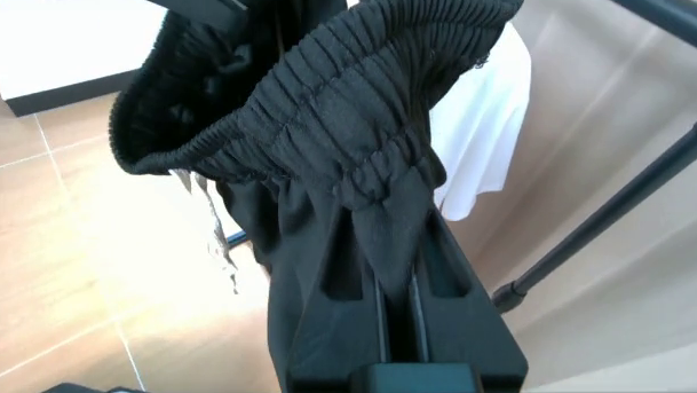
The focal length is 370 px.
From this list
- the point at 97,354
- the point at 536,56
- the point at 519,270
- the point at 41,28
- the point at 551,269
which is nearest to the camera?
the point at 551,269

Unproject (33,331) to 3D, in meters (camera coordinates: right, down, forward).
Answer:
(-0.980, 0.421, 1.142)

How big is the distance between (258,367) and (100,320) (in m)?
0.539

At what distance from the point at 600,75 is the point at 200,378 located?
4.234 feet

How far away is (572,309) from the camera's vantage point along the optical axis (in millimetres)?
742

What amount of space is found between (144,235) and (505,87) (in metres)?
1.358

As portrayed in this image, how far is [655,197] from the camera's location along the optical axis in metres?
0.543

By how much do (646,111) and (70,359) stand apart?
1540mm

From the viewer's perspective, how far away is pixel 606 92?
56.6 centimetres

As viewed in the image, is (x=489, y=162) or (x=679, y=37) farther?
(x=489, y=162)

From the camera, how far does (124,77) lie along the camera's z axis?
1823 millimetres

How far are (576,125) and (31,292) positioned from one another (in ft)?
5.285

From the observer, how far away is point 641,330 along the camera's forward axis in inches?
24.94

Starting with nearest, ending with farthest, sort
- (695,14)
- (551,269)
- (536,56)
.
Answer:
(695,14) < (551,269) < (536,56)

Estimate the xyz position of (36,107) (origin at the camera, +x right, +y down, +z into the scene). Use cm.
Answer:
(-143.3, -41.0, 168.5)

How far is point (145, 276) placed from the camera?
1.316 m

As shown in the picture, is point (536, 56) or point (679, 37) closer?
point (679, 37)

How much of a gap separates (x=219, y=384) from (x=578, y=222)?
109.9 centimetres

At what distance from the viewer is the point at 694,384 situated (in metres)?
0.589

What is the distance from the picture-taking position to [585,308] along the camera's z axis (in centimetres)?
71.9

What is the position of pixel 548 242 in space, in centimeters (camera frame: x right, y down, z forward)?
(40.5, 9.3, 73.6)

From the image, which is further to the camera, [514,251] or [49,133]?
[49,133]

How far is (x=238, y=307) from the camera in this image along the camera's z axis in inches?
51.61
